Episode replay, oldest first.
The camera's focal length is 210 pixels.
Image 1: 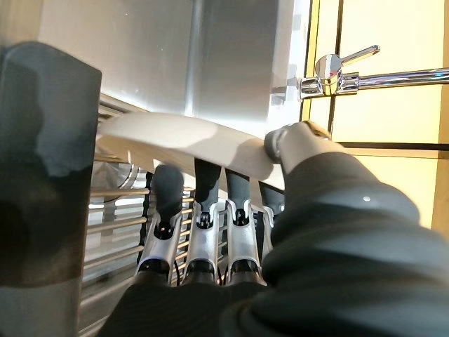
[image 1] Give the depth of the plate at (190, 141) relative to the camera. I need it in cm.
About 8.6cm
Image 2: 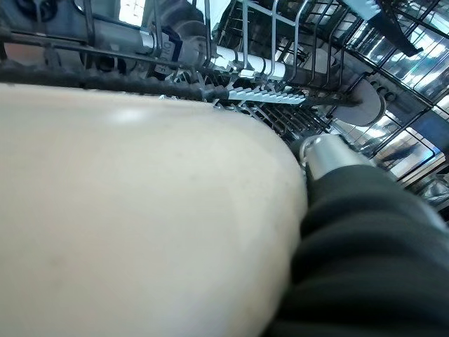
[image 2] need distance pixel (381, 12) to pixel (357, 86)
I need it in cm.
About 17.3cm
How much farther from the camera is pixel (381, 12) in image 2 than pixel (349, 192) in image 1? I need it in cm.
13.8cm
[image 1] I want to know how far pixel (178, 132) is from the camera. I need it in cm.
About 8.6cm
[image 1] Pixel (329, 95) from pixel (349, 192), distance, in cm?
About 39.9cm
